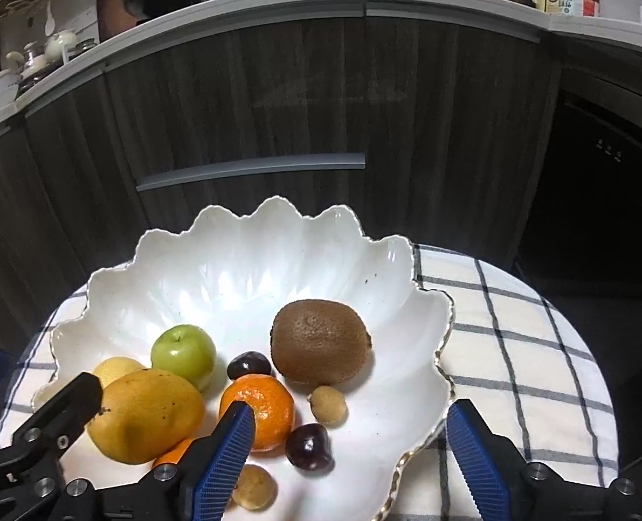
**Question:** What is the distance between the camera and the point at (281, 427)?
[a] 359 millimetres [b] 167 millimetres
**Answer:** b

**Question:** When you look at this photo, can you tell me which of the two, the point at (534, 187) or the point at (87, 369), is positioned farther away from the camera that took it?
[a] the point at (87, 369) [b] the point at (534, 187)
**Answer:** b

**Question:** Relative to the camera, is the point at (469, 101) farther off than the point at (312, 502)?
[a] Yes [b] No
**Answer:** a

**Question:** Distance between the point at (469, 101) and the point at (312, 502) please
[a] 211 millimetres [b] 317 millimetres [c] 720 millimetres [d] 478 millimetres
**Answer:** c

